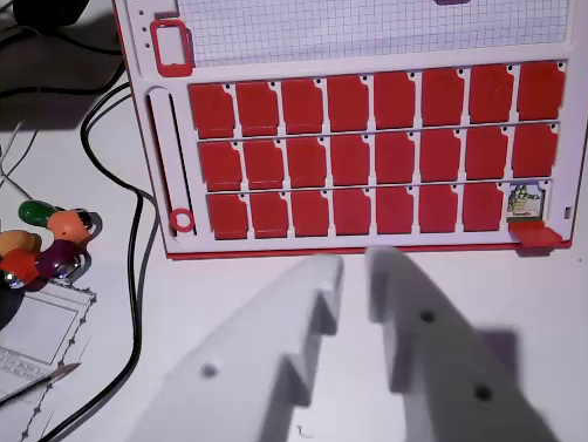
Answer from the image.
depth of the white board at (583,127)

25.6 centimeters

Pick the farther one: the surface at (431,210) or the surface at (416,327).

the surface at (431,210)

Which is farther from the spot the photo was taken from, the surface at (172,21) or the printed sheet at (25,349)?

the printed sheet at (25,349)

